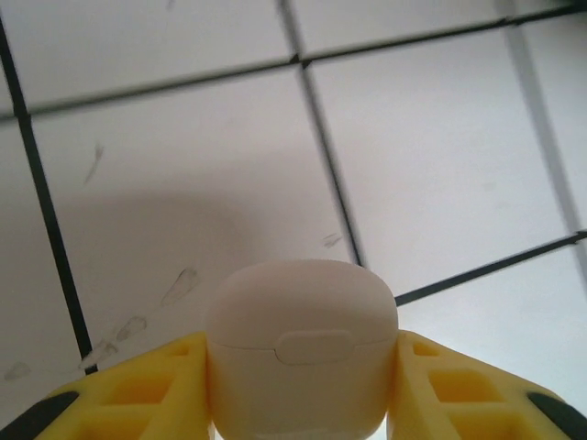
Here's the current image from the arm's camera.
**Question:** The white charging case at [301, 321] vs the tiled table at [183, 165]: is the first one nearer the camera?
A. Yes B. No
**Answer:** A

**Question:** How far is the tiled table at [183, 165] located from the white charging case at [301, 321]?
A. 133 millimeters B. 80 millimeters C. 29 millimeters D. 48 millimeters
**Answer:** B

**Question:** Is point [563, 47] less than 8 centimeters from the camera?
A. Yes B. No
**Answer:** B

